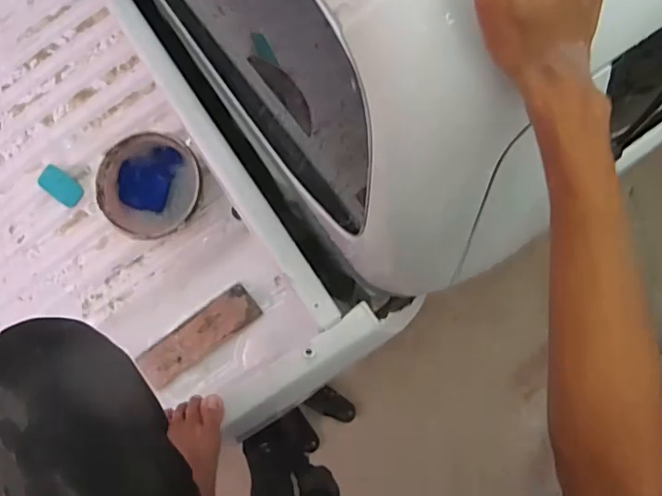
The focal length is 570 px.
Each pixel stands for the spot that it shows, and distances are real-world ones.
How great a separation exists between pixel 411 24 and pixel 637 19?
0.647 ft

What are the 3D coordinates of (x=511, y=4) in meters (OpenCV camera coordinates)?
(0.094, -0.129, 0.268)

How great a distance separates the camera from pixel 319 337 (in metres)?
0.756

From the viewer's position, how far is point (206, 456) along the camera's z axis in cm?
71.2

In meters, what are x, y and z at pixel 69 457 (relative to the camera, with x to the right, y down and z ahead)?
(-0.152, 0.119, 0.288)

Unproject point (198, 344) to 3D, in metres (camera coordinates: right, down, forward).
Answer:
(-0.225, 0.162, 0.934)

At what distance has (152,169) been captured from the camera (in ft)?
3.663

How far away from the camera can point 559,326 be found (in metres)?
0.325

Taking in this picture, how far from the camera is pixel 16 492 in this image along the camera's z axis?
0.283 meters

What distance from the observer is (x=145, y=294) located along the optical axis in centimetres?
119.1

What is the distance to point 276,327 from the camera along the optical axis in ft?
3.082

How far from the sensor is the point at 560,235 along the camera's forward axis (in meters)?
0.321

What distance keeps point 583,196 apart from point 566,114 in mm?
47

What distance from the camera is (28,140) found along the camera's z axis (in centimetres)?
117.8
